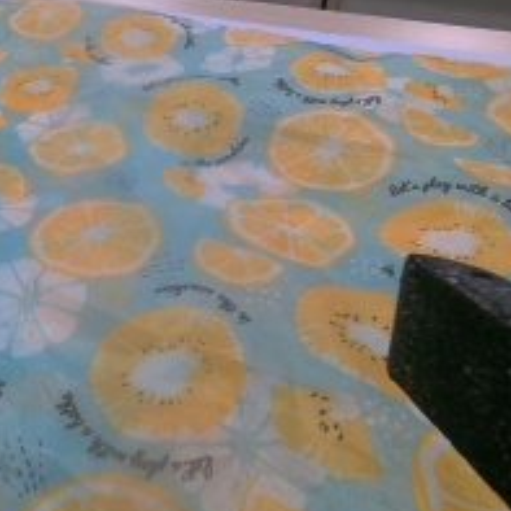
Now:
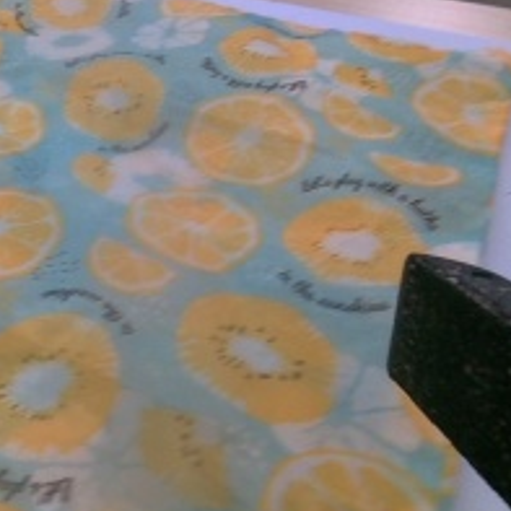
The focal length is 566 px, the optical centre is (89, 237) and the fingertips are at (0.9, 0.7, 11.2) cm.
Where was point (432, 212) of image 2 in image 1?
out of view
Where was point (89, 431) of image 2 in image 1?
[222, 412]
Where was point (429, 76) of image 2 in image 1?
[500, 90]
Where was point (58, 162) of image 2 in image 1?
[147, 174]
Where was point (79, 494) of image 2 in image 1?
[220, 470]
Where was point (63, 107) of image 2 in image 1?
[144, 127]
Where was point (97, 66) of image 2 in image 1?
[173, 88]
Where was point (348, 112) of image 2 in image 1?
[426, 123]
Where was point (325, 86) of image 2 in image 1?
[399, 101]
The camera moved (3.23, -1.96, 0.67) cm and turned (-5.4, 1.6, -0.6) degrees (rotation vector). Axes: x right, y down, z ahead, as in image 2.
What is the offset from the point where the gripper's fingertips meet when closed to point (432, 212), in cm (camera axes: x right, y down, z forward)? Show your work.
Same point in image 1: out of view, so can't triangulate
Estimated depth ~ 20.7 cm
Right of the camera = (x - centre x) * depth / focal length = (432 - 89) * 20.7 / 566 = 12.5 cm
Down from the camera = (y - centre y) * depth / focal length = (212 - 237) * 20.7 / 566 = -0.9 cm
From the fingertips = (right, down, depth) - fingertips = (12.5, -0.9, 20.7) - (0.9, 0.7, 11.2) = (11.6, -1.6, 9.5) cm
Between the fingers? no
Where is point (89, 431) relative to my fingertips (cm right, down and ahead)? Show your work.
Same point in image 1: (222, 412)
Lens distortion: small
With the camera's turn undone = (222, 412) rotated by (5.4, -1.6, 0.6) degrees = (201, 355)
Shift in x = 201 - 89 = 112 px
Pixels from centre = 201 - 89 = 112 px
Depth = (focal length * move right - pixels from centre * move ahead) / shift = (566 * 3.23 - 112 * 0.67) / 112 = (1828.18 - 75.04) / 112 = 1753.14 / 112 = 15.7 cm
Right of the camera = (x - centre x) * depth / focal length = (89 - 89) * 15.7 / 566 = 0.0 cm
Down from the camera = (y - centre y) * depth / focal length = (431 - 237) * 15.7 / 566 = 5.4 cm
From the fingertips = (right, down, depth) - fingertips = (0.0, 5.4, 15.7) - (0.9, 0.7, 11.2) = (-0.9, 4.7, 4.5) cm
Between the fingers? no
